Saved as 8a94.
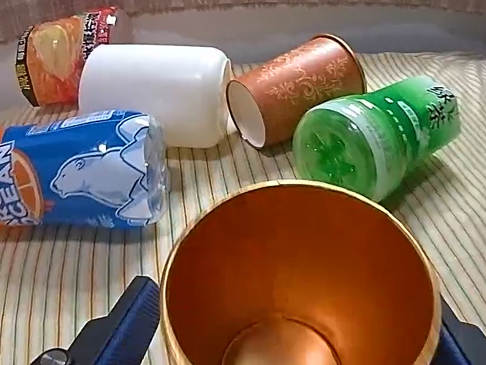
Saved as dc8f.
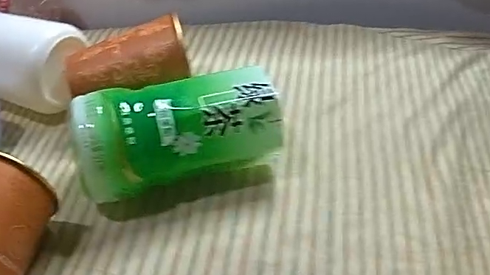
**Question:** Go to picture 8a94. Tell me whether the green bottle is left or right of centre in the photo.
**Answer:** Right

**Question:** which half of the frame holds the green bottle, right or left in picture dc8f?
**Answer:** Left

